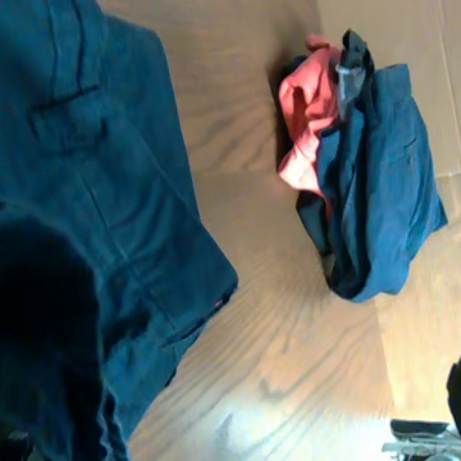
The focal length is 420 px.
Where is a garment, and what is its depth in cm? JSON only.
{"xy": [307, 94], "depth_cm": 44.8}
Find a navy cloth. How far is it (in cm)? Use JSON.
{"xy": [375, 170], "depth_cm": 43.4}
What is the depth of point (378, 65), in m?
0.64
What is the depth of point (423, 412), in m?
0.70
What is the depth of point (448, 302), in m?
0.66
